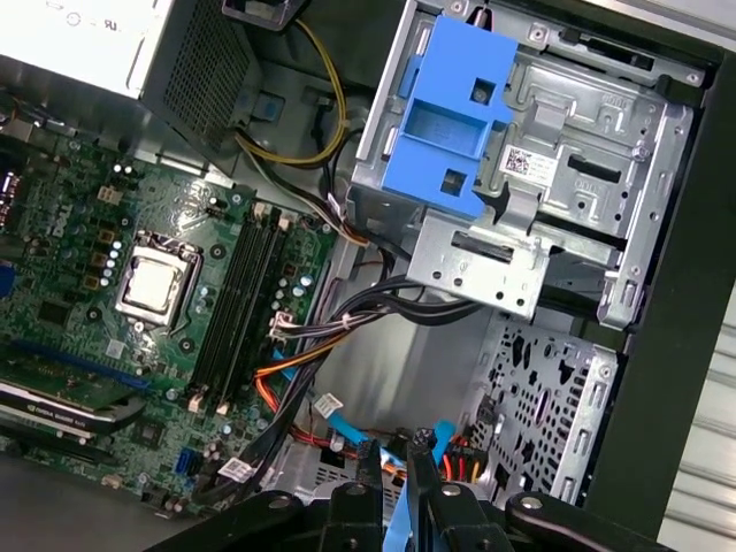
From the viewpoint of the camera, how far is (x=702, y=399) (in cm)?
37.5

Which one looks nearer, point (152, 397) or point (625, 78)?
point (625, 78)

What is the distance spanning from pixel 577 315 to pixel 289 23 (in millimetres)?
193

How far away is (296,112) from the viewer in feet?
1.19

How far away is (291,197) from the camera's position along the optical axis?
353 mm

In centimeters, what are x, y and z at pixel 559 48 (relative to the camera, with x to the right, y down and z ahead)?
(8.7, -10.6, 20.5)

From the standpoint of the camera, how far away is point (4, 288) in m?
0.34

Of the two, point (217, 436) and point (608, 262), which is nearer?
point (608, 262)

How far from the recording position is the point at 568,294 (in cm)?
22.6

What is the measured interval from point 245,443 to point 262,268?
0.438 ft

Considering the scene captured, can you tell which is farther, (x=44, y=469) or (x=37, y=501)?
(x=44, y=469)

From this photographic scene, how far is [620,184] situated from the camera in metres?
0.21

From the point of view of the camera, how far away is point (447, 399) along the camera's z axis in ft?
1.20

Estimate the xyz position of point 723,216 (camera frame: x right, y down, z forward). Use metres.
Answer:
(0.156, -0.028, 0.198)

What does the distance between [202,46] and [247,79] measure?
0.08 meters

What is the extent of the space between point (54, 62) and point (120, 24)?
0.04m

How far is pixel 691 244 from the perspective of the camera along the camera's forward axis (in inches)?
7.75
